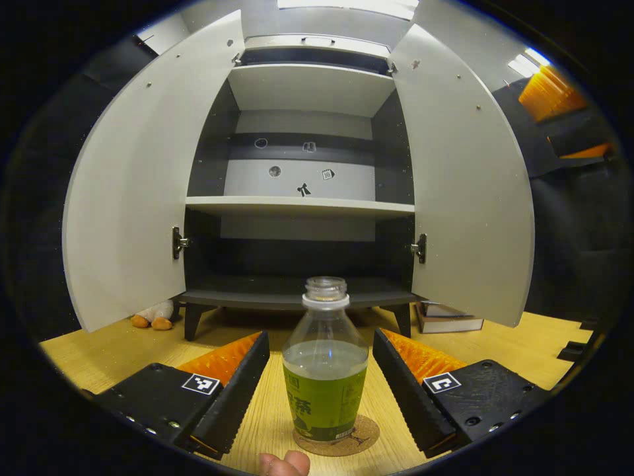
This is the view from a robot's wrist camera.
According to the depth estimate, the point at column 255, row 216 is 0.567 metres from the camera.
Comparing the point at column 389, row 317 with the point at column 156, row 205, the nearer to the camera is the point at column 156, row 205.
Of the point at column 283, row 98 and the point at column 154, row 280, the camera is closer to the point at column 154, row 280.
